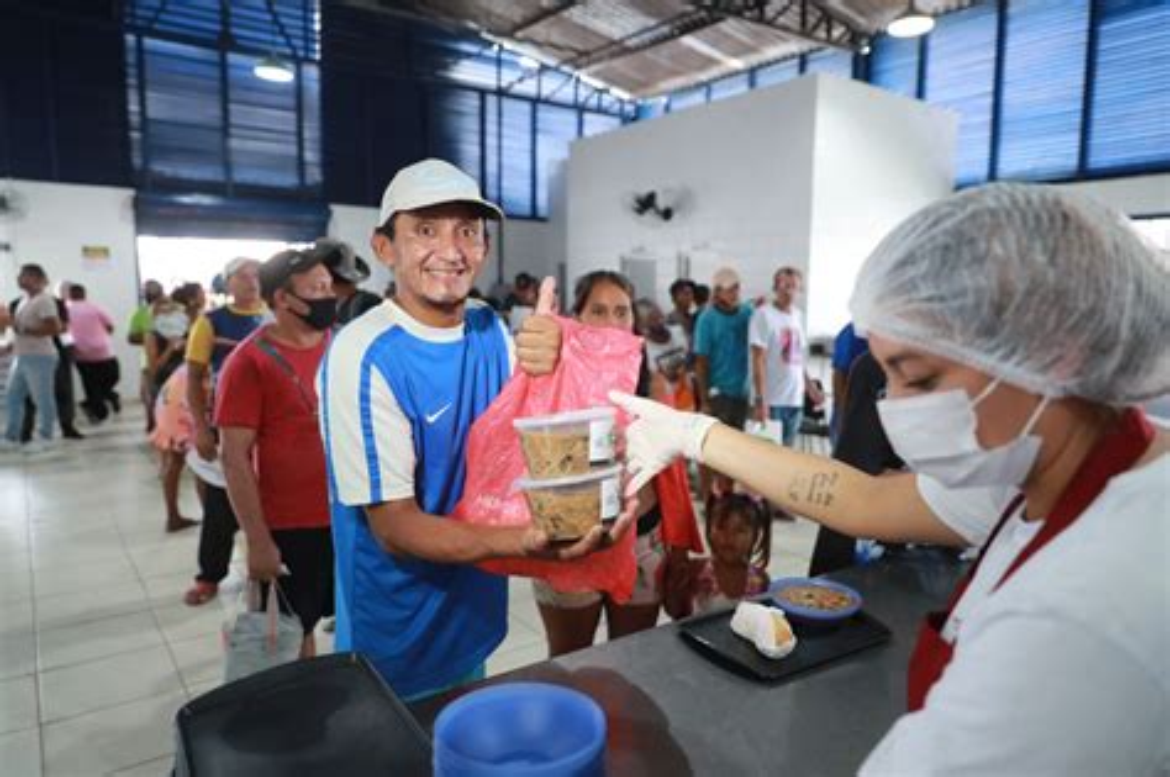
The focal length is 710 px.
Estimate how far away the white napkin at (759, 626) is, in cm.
116.4
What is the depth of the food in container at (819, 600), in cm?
130.0
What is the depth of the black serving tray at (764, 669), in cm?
119.0
